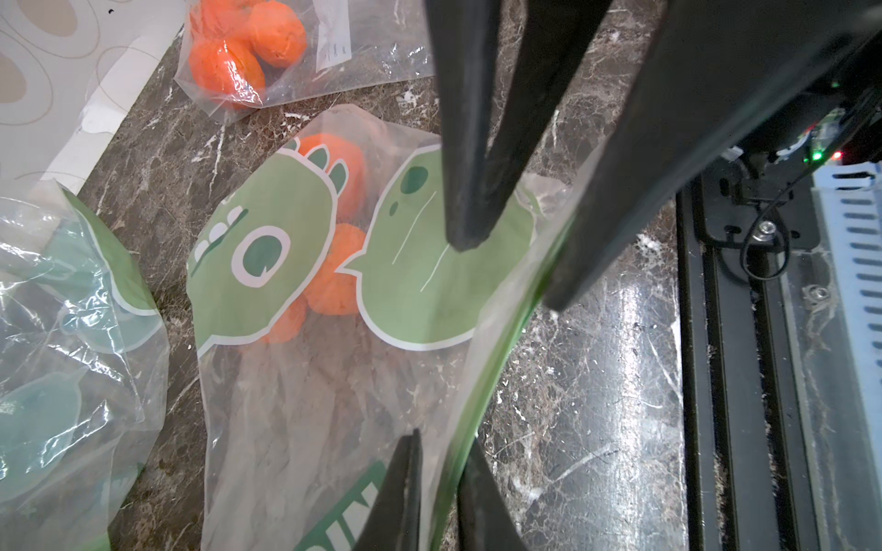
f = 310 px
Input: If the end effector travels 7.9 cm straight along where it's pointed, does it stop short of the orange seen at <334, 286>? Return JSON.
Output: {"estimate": true}
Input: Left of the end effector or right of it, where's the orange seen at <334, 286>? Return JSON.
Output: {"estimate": "left"}
